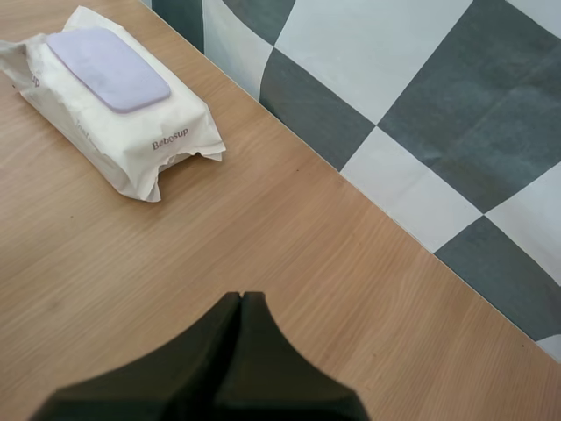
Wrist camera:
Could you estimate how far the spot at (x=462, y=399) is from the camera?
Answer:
I'd estimate 0.336 meters.
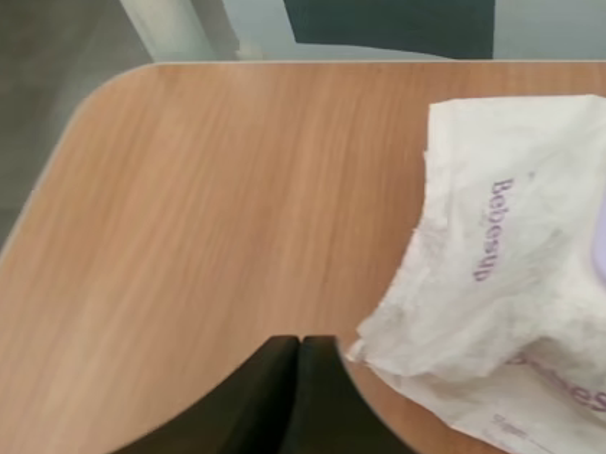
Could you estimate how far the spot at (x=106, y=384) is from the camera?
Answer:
I'd estimate 0.245 meters.
